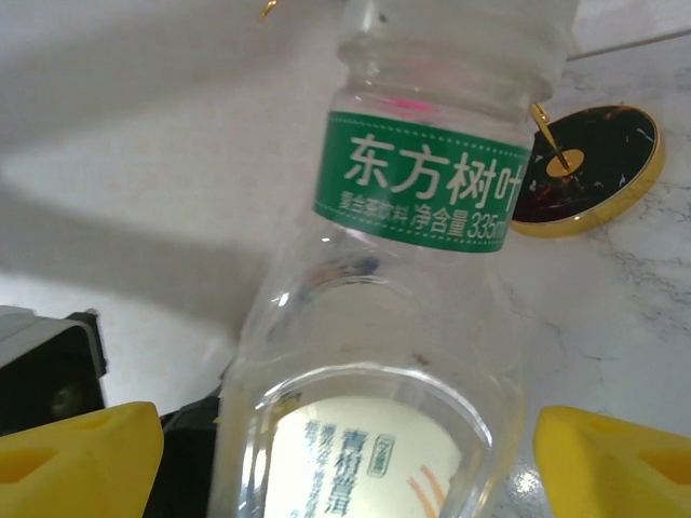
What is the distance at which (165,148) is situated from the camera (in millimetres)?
610

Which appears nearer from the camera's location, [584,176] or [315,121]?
[584,176]

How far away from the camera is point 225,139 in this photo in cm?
64.8

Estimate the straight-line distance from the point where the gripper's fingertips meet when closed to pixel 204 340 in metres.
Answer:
0.656

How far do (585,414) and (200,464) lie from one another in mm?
124

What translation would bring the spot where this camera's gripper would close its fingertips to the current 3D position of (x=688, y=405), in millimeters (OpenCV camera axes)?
(207, 50, 161)

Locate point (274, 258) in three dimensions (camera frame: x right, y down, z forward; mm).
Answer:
(-121, -7, 730)

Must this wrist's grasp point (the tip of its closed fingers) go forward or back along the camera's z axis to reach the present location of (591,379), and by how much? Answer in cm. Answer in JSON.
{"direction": "forward", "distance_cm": 20.7}

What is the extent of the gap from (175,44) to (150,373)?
492 millimetres

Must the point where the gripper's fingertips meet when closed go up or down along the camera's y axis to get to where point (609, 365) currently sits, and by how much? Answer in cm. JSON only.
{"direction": "down", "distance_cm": 3.7}

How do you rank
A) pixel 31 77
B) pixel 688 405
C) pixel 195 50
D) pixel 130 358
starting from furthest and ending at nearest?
1. pixel 130 358
2. pixel 195 50
3. pixel 31 77
4. pixel 688 405

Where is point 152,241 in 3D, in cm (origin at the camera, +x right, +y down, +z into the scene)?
(-28.5, -3.2, 62.8)

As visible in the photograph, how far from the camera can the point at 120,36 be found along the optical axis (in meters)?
0.553

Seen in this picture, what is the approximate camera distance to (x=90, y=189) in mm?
573

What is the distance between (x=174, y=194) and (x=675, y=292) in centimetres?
60.2

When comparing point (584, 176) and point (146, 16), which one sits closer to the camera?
point (584, 176)

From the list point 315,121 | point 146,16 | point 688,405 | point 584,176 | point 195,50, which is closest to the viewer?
point 688,405

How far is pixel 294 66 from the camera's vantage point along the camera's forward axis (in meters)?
0.673

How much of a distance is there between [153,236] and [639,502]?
0.658 m

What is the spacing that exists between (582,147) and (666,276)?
160 mm

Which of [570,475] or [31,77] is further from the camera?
[31,77]

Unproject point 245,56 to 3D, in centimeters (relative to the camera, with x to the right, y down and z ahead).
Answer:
(-15.0, -31.0, 63.5)

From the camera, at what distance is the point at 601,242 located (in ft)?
1.179

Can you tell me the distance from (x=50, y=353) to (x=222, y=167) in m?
0.573

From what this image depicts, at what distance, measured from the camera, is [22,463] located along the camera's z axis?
71mm

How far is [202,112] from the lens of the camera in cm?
62.3

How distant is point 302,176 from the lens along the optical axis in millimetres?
723
